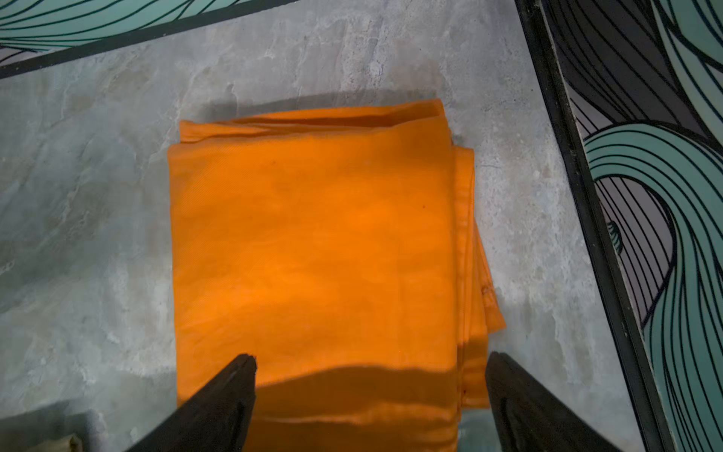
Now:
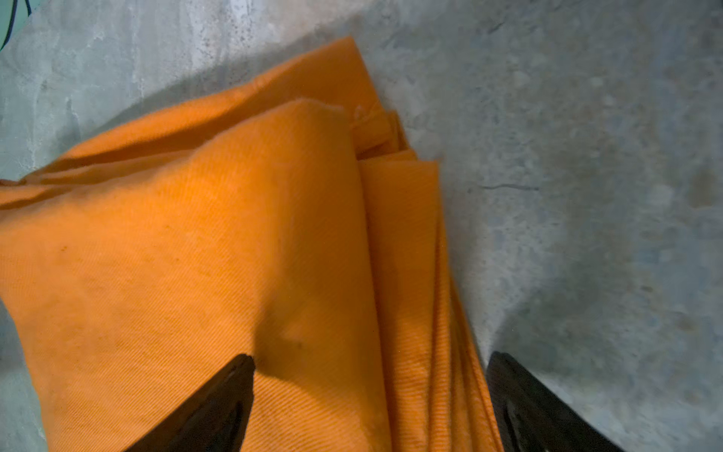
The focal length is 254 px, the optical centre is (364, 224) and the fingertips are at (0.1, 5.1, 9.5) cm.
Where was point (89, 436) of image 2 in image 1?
[242, 292]
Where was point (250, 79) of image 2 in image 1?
[380, 104]
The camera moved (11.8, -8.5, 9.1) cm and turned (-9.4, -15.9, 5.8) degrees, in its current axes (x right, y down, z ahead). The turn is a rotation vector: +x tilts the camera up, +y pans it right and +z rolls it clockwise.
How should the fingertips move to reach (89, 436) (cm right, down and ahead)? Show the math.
In image 1: (242, 292)
Lens distortion: small
Corrected for the turn = (242, 292) rotated by (9.4, 15.9, -5.8) degrees = (327, 252)
Parallax in x = 327 - 89 = 238 px
Pixels from centre = 327 - 364 = -37 px
Depth = (focal length · move right - pixels from centre · move ahead) / parallax = (254 · 11.8 - (-37) · 9.1) / 238 = (2997.2 - (-336.7)) / 238 = 3333.9 / 238 = 14.0 cm
Right of the camera ≈ -15.2 cm
Down from the camera ≈ 10.9 cm
From the fingertips = (right, down, depth) - fingertips = (-15.2, 10.9, 14.0) - (0.1, 5.1, 9.5) = (-15.3, 5.8, 4.5) cm
Between the fingers? no
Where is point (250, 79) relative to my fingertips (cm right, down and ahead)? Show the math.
In image 1: (380, 104)
Lens distortion: small
Corrected for the turn = (380, 104) rotated by (9.4, 15.9, -5.8) degrees = (443, 34)
Parallax in x = 443 - 250 = 193 px
Pixels from centre = 443 - 364 = 79 px
Depth = (focal length · move right - pixels from centre · move ahead) / parallax = (254 · 11.8 - 79 · 9.1) / 193 = (2997.2 - 718.9) / 193 = 2278.3 / 193 = 11.8 cm
Right of the camera ≈ -5.3 cm
Down from the camera ≈ -6.3 cm
From the fingertips = (right, down, depth) - fingertips = (-5.3, -6.3, 11.8) - (0.1, 5.1, 9.5) = (-5.4, -11.4, 2.3) cm
Between the fingers? no
